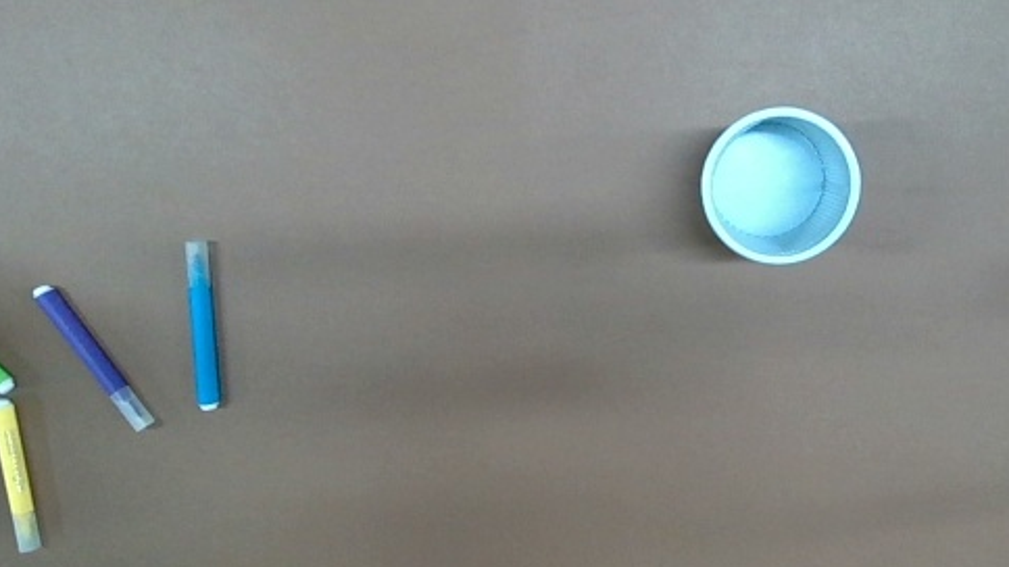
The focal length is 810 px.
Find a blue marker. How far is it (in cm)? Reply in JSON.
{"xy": [51, 301], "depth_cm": 60.8}
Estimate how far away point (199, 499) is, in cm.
65.1
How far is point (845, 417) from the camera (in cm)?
58.9
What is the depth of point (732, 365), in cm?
58.7
